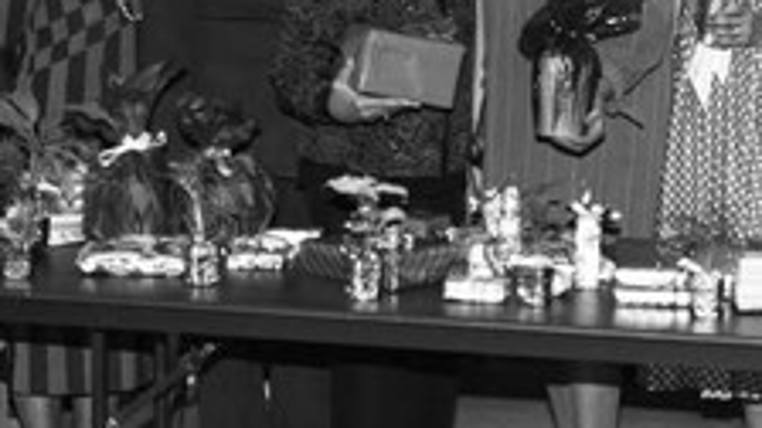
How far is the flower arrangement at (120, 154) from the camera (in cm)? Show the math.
Opposite edges: (141, 67), (164, 237)
Actual size ≈ 32.4 cm
Size in pixels = √((164 − 141)² + (237 − 67)²) = 172 px
Focal length ≈ 2340 px
Depth = focal length × actual size ÷ size in pixels = 2340 × 32.4 ÷ 172 = 440.8 cm
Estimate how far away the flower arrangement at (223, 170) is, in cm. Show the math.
Opposite edges: (194, 95), (233, 240)
Actual size ≈ 28.4 cm
Size in pixels = √((233 − 194)² + (240 − 95)²) = 150 px
Depth = focal length × actual size ÷ size in pixels = 2340 × 28.4 ÷ 150 = 443.0 cm
